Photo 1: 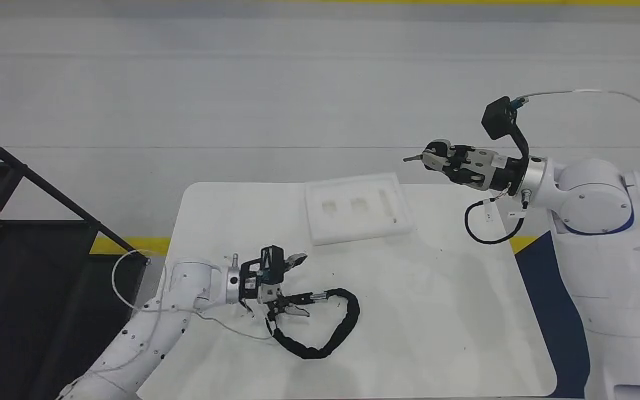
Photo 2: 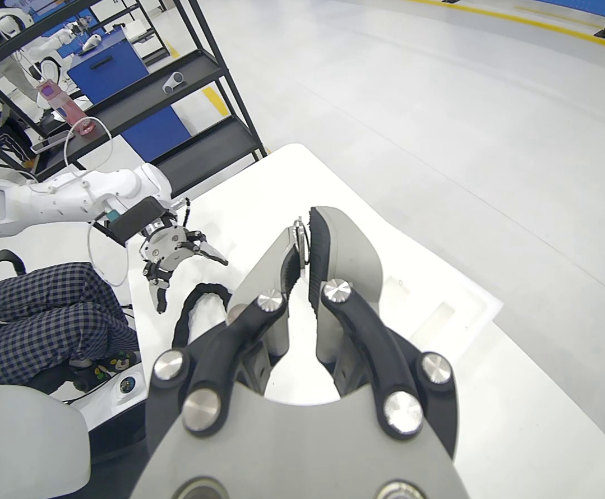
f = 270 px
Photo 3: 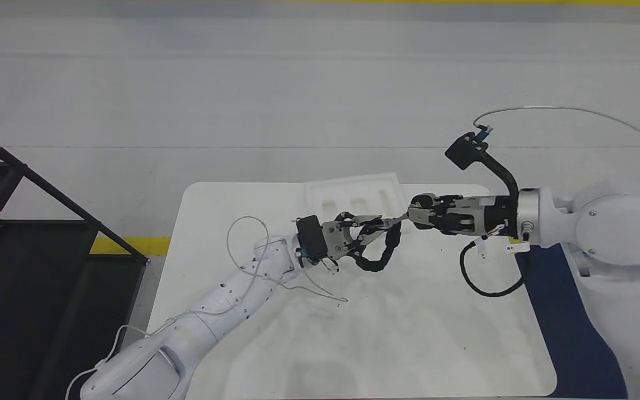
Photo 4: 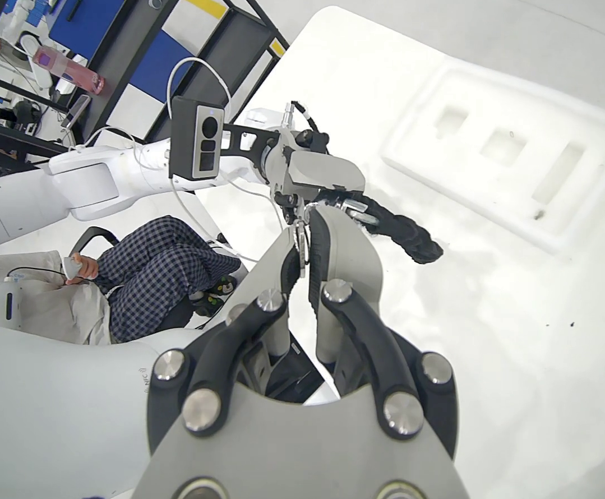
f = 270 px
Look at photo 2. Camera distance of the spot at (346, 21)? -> About 2.48 m from the camera.
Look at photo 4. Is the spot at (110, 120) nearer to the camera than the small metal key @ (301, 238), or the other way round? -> The small metal key @ (301, 238) is the nearer one.
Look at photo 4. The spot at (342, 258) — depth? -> 0.10 m.
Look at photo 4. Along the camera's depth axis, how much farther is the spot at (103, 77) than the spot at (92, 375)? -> by 0.56 m
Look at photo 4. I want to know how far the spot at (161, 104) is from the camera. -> 1.90 m.
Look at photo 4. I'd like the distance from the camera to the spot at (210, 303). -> The spot at (210, 303) sits about 1.30 m away.
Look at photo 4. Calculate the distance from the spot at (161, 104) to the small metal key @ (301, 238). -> Just about 2.33 m.
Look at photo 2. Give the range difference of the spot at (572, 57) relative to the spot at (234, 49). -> I'd say -1.33 m.
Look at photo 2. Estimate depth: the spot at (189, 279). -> I'd estimate 0.65 m.
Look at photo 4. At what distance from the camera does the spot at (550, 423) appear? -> It's 0.35 m away.
